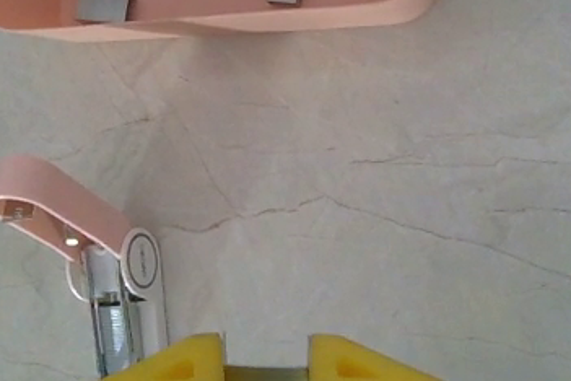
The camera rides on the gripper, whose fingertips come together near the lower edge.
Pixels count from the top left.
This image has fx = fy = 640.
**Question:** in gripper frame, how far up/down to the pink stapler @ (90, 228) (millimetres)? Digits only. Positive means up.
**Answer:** -55

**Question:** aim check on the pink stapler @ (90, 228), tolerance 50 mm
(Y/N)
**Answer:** N

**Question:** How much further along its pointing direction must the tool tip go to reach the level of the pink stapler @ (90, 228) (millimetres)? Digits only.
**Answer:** 116

